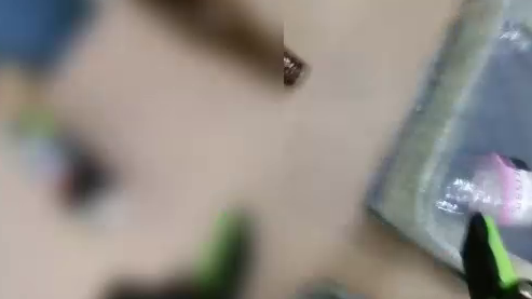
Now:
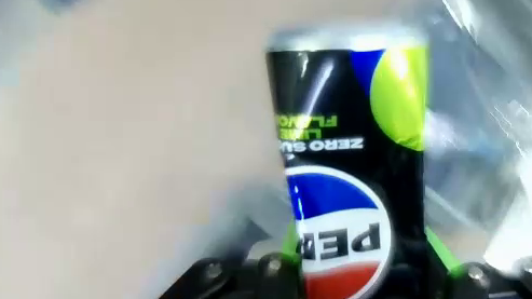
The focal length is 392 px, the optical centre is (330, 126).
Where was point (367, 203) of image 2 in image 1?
moved
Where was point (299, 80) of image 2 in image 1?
moved
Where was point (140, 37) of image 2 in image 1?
[155, 111]
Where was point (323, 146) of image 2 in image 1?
moved
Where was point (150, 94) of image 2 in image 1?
[179, 187]
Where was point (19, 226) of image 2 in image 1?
out of view
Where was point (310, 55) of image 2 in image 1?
moved
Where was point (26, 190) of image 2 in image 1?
out of view
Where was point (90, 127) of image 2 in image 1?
[114, 233]
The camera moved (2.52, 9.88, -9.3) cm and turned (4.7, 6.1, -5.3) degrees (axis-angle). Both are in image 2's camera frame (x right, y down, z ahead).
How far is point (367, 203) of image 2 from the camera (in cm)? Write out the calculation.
In image 1: it moved, so can't triangulate
Estimated depth ~ 11.4 cm
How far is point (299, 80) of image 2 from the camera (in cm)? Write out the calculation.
In image 1: it moved, so can't triangulate
Estimated depth ~ 10.8 cm
